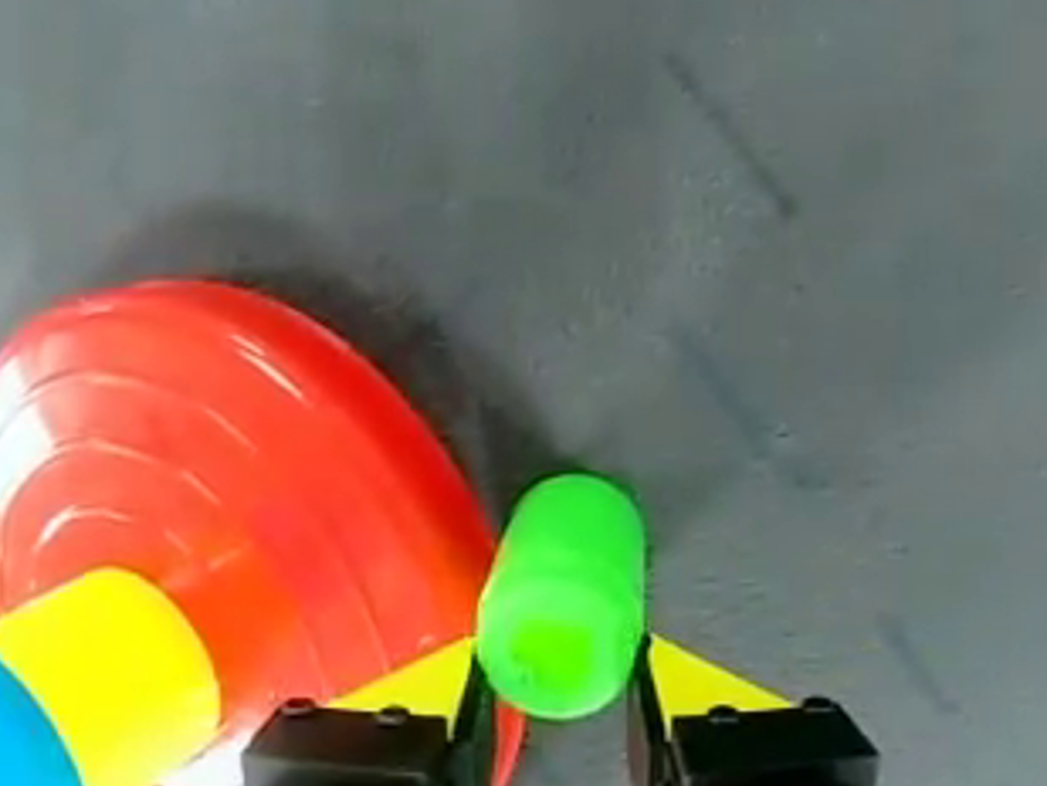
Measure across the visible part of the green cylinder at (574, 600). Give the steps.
Real size ≈ 2.2 cm
Opposite edges: (492, 571), (645, 626)
Size in the image = √((645 - 492)² + (626 - 571)²) = 163 px
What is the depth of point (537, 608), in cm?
8.7
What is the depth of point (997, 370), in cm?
12.9
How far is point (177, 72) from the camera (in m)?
0.142
